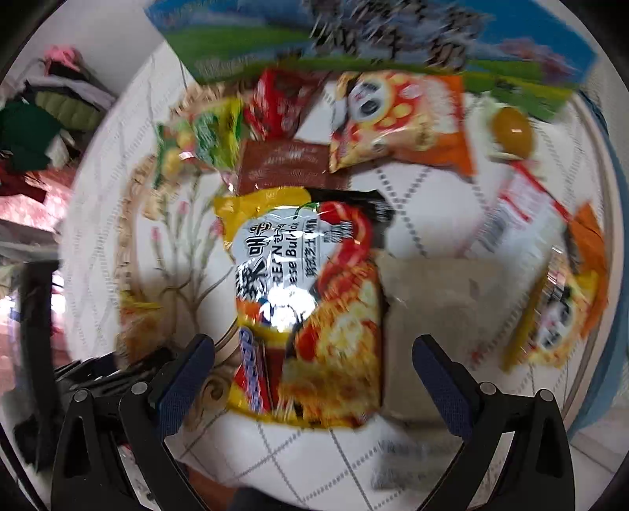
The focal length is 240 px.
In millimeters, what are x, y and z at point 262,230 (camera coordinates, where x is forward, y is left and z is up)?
(148, 31, 22)

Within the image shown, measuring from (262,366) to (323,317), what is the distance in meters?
0.049

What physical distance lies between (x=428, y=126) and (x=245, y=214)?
0.135m

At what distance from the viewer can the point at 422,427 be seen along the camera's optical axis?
12.3 centimetres

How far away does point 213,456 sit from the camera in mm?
159

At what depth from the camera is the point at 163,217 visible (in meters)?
0.170

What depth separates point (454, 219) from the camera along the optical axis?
0.123m

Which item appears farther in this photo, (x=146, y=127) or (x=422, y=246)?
(x=146, y=127)

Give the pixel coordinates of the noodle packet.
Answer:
[307, 310]

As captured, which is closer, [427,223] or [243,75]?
[427,223]

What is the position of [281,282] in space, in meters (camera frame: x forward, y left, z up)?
(0.142, 0.018, -0.009)

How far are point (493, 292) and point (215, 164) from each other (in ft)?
0.682

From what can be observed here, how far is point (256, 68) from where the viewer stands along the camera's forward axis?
148 mm

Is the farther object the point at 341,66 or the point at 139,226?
the point at 139,226

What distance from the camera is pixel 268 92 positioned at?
0.149 metres

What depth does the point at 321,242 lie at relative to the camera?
140mm

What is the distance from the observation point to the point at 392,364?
0.426 feet

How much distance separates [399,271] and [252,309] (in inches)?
3.55
